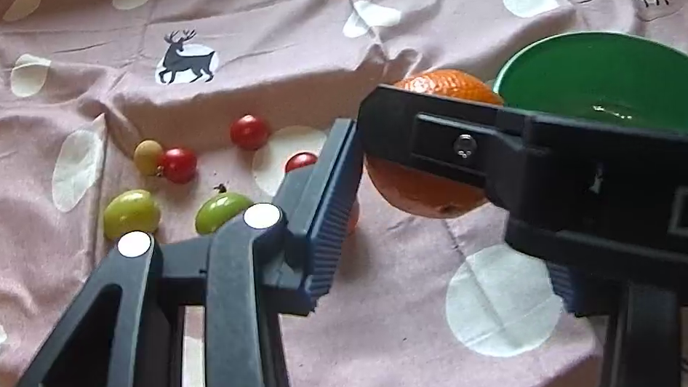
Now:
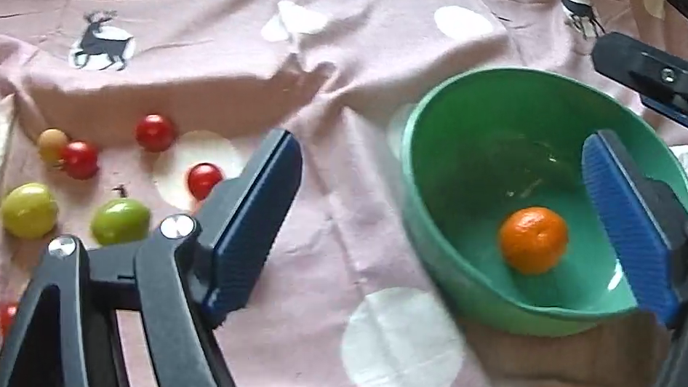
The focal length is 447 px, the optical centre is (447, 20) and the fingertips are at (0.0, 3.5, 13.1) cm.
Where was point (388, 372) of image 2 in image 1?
[491, 327]
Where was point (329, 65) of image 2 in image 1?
[411, 52]
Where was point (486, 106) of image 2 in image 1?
[562, 70]
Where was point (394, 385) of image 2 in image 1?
[498, 338]
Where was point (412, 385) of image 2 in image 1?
[515, 336]
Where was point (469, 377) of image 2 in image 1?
[570, 322]
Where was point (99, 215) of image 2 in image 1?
[201, 213]
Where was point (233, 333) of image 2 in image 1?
[337, 309]
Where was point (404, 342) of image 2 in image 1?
[505, 296]
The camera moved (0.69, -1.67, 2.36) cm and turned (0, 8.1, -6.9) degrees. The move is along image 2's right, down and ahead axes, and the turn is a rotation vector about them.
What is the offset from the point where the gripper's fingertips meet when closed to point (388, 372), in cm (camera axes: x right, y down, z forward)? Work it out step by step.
Match in image 1: (491, 327)
Lens distortion: too large to triangulate
Estimated depth ≈ 18.1 cm
Right of the camera ≈ -3.2 cm
Down from the camera ≈ 18.7 cm
Offset = (right, down, depth) − fingertips = (-3.2, 18.7, 18.1) − (0.0, 3.5, 13.1) = (-3.2, 15.2, 5.0) cm
Would the fingertips close on that exact spot? no
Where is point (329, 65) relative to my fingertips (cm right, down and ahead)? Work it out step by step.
Match in image 1: (411, 52)
Lens distortion: too large to triangulate
Estimated depth ≈ 35.3 cm
Right of the camera ≈ -9.6 cm
Down from the camera ≈ 3.7 cm
Offset = (right, down, depth) − fingertips = (-9.6, 3.7, 35.3) − (0.0, 3.5, 13.1) = (-9.6, 0.2, 22.2) cm
Would the fingertips close on that exact spot? no
